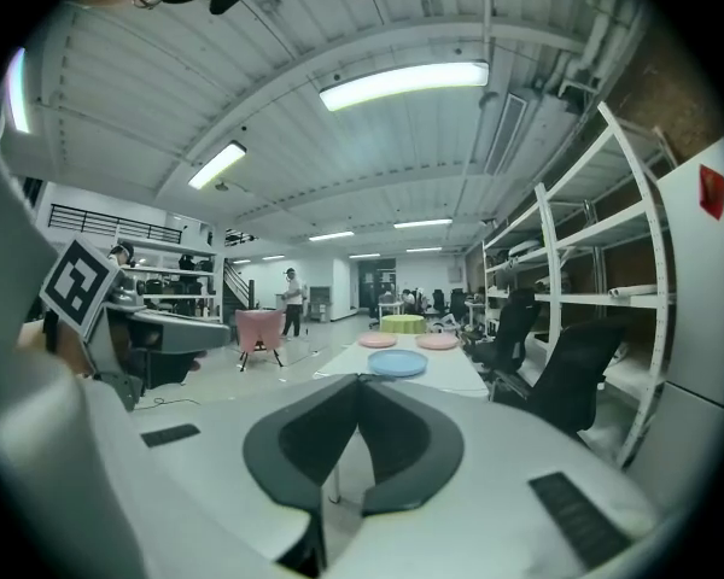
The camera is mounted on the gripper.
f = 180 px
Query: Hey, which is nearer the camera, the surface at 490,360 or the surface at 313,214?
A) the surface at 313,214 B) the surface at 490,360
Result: B
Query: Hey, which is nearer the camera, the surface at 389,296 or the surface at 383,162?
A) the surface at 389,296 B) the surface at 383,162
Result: B
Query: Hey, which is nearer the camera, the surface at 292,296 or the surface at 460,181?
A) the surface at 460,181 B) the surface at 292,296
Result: A
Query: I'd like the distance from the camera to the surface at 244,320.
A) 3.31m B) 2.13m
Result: B
